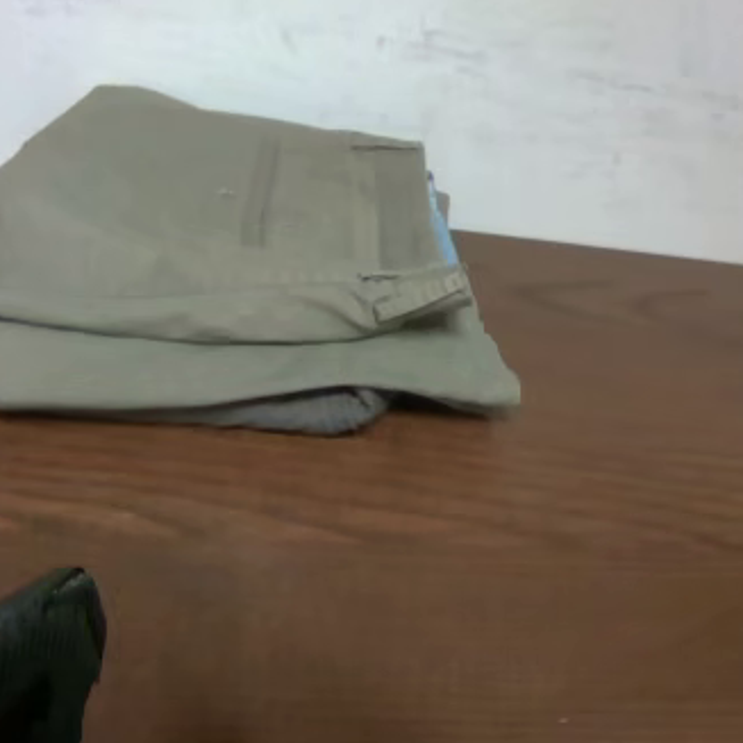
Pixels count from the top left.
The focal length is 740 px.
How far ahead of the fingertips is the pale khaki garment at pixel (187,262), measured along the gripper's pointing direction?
about 28.8 cm
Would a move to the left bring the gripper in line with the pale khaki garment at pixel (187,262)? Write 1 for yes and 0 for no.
1
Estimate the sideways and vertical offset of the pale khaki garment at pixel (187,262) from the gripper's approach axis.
left: 13.7 cm, down: 5.8 cm
